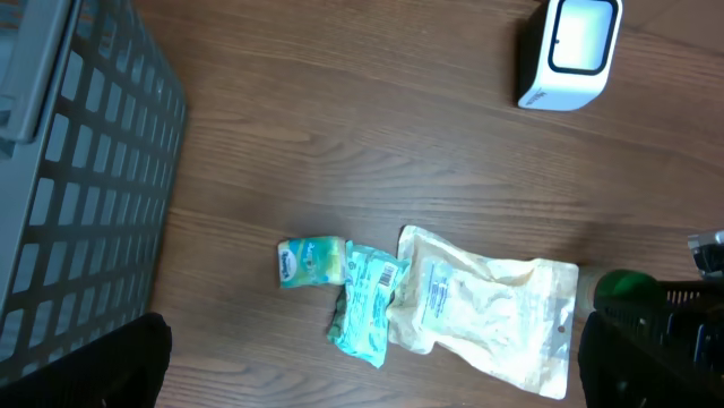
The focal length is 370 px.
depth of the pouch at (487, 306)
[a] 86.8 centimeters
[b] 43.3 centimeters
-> [b] 43.3 centimeters
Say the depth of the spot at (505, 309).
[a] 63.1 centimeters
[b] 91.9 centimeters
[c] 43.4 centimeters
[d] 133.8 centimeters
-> [c] 43.4 centimeters
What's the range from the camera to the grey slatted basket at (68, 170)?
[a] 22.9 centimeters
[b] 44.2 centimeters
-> [a] 22.9 centimeters
